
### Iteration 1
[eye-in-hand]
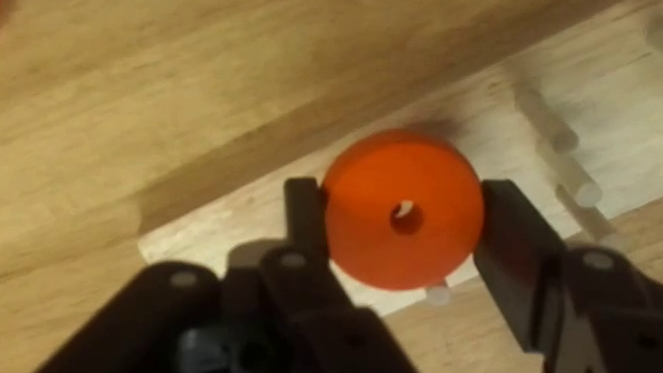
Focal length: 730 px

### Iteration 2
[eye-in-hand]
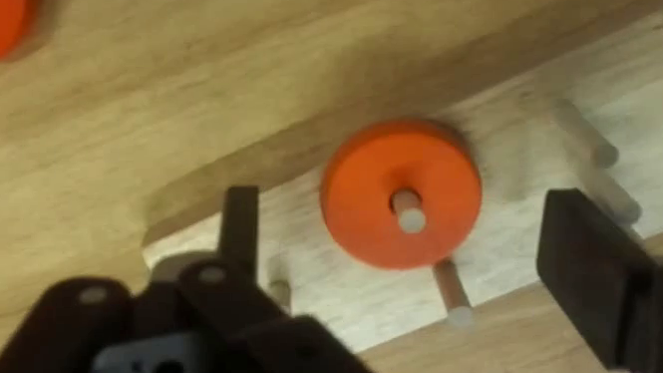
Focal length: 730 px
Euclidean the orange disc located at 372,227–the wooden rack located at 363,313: 1.2 inches
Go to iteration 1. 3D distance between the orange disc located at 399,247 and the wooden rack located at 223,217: 2.0 inches
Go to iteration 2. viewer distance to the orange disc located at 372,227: 7.0 inches
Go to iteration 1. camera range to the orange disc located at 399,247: 6.6 inches
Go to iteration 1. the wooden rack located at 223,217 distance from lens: 7.7 inches
